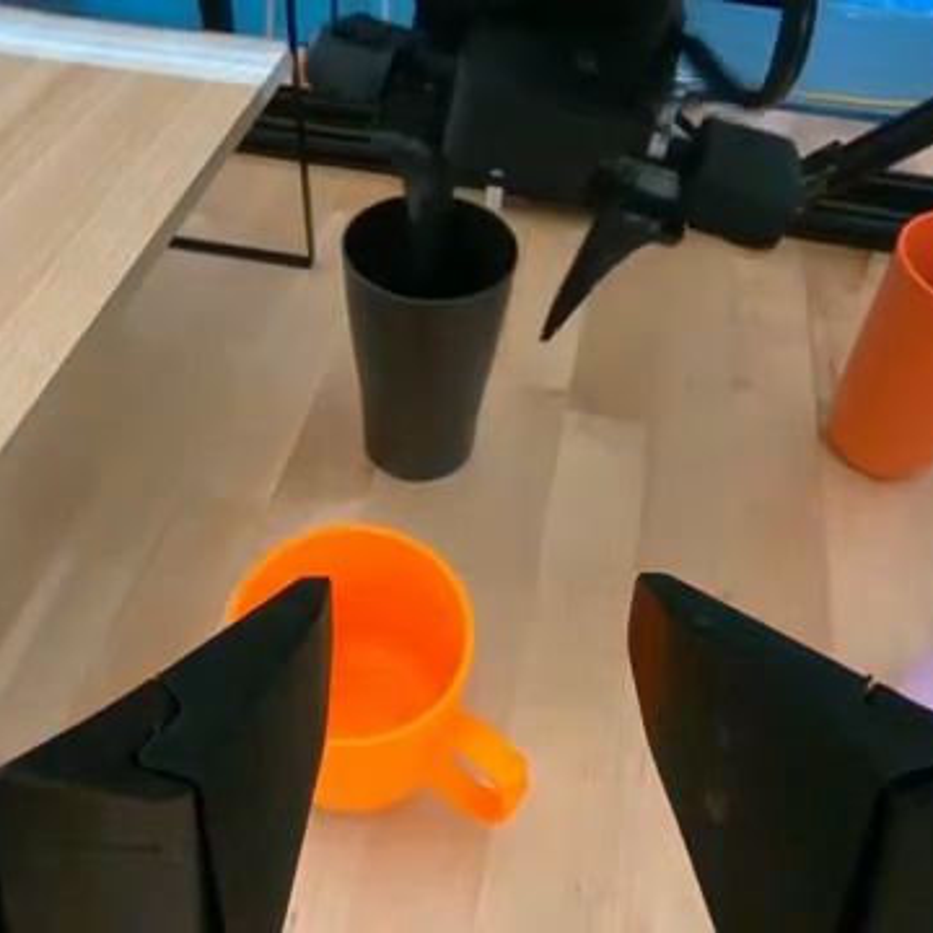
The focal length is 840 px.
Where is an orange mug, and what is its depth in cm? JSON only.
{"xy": [369, 659], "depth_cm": 37.7}
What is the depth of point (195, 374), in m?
0.51
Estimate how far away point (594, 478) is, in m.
0.46
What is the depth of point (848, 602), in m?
0.41
